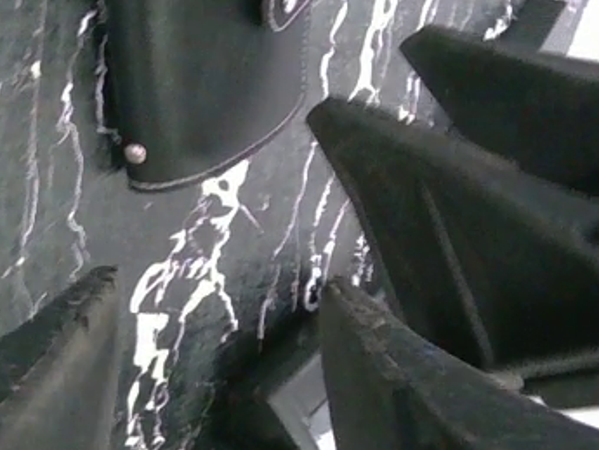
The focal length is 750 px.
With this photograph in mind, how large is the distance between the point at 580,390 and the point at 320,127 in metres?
0.09

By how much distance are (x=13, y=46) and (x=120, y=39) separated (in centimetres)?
3.0

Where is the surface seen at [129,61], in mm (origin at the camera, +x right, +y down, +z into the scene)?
(-47, -45, 203)

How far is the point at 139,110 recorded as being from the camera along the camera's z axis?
0.700ft

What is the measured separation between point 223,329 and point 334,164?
15.8 centimetres

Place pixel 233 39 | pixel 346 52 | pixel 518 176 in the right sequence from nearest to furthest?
pixel 518 176 < pixel 233 39 < pixel 346 52

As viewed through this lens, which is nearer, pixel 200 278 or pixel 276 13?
pixel 276 13

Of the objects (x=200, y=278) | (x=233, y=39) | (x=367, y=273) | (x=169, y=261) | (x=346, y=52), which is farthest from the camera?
(x=367, y=273)

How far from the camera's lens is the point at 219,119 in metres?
0.24

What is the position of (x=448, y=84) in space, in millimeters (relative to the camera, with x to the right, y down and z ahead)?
(47, -45, 242)

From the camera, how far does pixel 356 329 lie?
114 mm

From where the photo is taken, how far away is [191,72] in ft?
0.71

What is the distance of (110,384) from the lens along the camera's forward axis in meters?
0.14

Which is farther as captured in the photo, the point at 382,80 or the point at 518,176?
the point at 382,80

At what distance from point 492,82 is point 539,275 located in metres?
0.07

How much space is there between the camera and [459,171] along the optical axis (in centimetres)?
18.5

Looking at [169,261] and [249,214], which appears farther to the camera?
[249,214]

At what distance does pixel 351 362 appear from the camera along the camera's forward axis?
0.376ft

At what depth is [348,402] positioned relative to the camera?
0.394 feet

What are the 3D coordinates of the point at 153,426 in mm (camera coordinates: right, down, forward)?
(-64, 88, 327)

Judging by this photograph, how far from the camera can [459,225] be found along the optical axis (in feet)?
0.63

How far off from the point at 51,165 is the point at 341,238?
0.23m

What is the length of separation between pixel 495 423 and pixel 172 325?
24.1 centimetres
